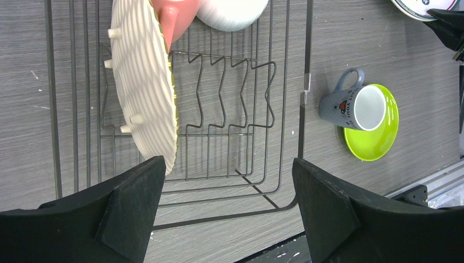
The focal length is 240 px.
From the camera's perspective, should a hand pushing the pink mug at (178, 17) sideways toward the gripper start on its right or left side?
left

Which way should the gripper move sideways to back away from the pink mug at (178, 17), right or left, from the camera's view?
right

